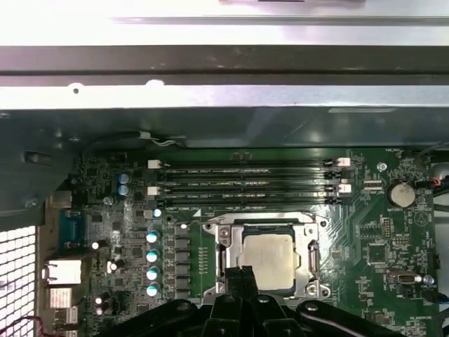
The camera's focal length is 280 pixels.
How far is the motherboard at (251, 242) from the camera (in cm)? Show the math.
Real size ≈ 29.0 cm
Opposite edges: (83, 242), (434, 242)
Apparent size = 434 - 83 = 351 px
Depth = focal length × real size / apparent size = 280 × 29.0 / 351 = 23.1 cm
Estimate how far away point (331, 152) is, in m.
0.231
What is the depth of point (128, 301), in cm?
22.1
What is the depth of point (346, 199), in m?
0.214
